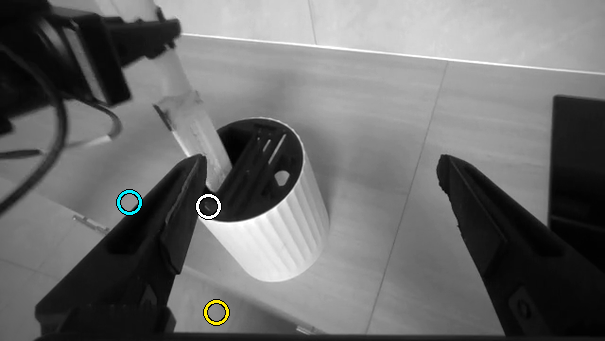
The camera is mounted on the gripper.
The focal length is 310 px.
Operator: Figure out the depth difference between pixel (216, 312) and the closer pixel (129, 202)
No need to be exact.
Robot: How much farther pixel (216, 312) is than pixel (129, 202) from the camera: 650 mm.
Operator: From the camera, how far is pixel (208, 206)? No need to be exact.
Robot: As far as I can tell, pixel (208, 206) is 318 mm from the camera.
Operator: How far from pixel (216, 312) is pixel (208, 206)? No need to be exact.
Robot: The 3D distance between pixel (208, 206) and pixel (216, 312) comes to 1153 mm.
